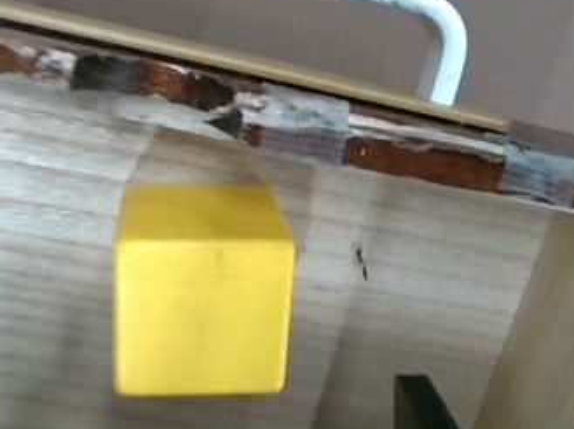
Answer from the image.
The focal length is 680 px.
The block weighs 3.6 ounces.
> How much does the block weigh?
3.6 ounces
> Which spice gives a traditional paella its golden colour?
Saffron
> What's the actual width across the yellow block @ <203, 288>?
about 4.7cm
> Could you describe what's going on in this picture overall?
A bright yellow block sits on a light wood-grain surface that looks like the inside of a drawer or box. Along the top runs a worn edge with peeling patches and bits of tape, with a white curved handle beyond it. A dark object pokes in at the bottom edge.
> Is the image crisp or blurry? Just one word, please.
Blurry
